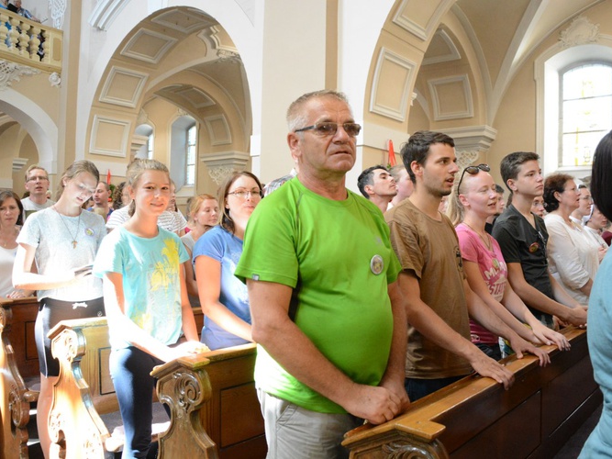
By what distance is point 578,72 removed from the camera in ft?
29.6

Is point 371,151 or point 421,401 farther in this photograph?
point 371,151

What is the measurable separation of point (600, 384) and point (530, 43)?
8.78 meters

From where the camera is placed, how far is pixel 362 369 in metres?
1.39

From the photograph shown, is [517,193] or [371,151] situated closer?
[517,193]

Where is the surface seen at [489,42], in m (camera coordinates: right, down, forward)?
(2.79, -2.83, 8.20)

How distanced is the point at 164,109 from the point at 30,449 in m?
12.3

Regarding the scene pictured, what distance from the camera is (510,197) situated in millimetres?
3068

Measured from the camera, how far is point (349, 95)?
18.1 feet

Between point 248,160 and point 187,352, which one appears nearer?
point 187,352

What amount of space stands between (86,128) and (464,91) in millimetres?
6140

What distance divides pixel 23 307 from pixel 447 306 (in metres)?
2.84

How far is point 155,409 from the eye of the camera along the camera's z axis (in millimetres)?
3004

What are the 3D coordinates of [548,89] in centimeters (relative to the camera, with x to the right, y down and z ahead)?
(405, -234, 904)

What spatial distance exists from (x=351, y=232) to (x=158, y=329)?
1.15m

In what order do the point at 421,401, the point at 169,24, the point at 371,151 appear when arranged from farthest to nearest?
1. the point at 169,24
2. the point at 371,151
3. the point at 421,401

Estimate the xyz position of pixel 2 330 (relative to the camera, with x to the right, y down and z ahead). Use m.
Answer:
(-1.79, 0.60, 3.15)

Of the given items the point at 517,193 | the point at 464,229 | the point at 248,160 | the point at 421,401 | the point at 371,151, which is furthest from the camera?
the point at 248,160

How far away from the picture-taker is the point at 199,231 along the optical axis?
12.9 feet

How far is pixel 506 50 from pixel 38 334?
7828mm

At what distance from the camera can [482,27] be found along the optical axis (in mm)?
7949

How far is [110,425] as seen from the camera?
2.87m

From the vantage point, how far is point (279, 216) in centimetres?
135
